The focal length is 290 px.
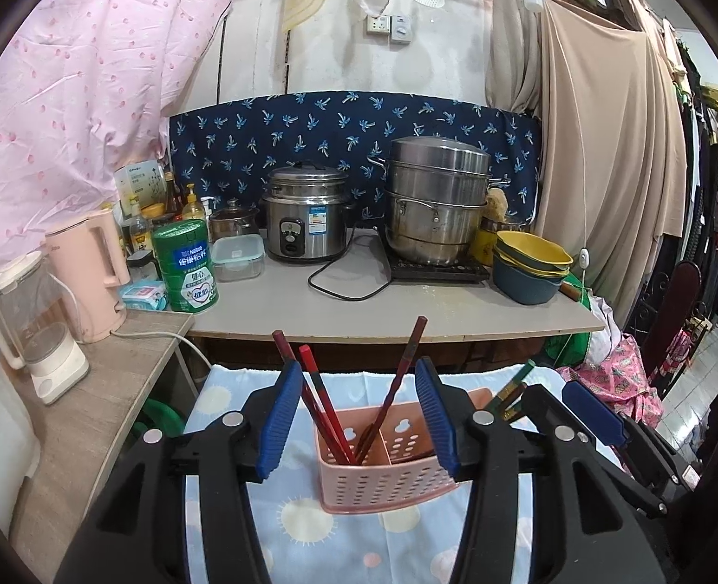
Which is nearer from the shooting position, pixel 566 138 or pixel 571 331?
pixel 571 331

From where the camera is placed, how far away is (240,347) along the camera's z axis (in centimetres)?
63.8

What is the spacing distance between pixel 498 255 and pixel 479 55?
2.965ft

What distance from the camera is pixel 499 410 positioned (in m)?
0.193

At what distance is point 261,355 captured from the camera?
64.6 cm

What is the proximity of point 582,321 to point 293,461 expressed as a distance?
30.95 inches

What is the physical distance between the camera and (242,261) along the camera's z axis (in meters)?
0.677

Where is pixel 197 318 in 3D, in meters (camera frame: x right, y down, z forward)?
(-0.352, 0.060, 0.552)

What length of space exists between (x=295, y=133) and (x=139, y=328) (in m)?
0.785

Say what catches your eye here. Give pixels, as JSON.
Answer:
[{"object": "sun-print cloth", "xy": [309, 534]}]

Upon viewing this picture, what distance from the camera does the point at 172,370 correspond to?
0.542 meters

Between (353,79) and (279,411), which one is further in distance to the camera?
(353,79)

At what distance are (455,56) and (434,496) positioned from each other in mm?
1360

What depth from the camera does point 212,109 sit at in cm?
78.8

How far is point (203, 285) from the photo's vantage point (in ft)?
1.836

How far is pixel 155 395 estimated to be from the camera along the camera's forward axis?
0.566 meters

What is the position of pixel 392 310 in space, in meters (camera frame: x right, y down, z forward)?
(0.074, 0.041, 0.631)

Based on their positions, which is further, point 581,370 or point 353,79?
point 353,79
